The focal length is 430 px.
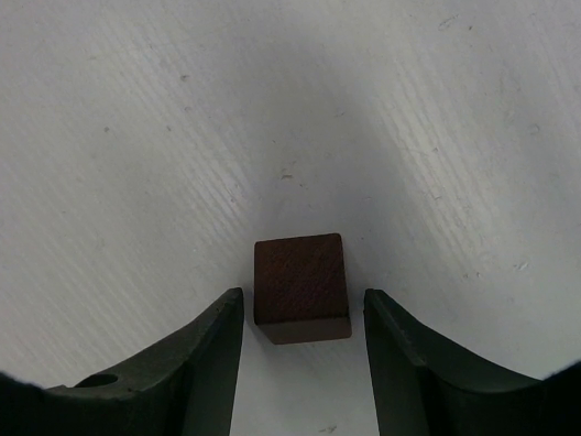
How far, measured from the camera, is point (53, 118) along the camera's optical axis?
0.142 m

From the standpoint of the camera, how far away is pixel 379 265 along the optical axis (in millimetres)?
146

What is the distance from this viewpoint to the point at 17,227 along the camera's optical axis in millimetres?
155

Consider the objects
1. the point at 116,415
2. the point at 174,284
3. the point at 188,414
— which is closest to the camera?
the point at 116,415

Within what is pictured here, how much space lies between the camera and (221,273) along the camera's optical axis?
15.3 cm

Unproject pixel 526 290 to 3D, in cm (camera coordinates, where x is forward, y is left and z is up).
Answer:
(14.3, -8.1, -2.5)

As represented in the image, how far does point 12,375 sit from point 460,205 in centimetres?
18.5

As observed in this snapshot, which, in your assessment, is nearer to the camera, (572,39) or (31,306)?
(572,39)

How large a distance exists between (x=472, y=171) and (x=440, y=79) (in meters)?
0.030

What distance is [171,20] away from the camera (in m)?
0.131

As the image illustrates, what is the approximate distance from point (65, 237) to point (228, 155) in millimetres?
66

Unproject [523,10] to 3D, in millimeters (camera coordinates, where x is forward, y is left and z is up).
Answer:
(122, -66, 59)

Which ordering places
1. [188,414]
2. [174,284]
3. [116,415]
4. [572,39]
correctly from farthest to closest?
[174,284] → [572,39] → [188,414] → [116,415]

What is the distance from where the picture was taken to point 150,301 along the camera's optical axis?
15.9cm

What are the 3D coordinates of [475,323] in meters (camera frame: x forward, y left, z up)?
(0.148, -0.066, -0.037)

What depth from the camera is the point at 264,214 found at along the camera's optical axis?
0.477 feet

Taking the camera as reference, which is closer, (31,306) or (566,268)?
(566,268)

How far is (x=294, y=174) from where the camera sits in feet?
0.463

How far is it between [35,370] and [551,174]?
0.202 meters

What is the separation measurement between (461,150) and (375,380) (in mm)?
75

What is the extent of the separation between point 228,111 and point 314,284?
0.061m

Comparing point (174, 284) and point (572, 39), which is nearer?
point (572, 39)

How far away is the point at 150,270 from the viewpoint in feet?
0.509
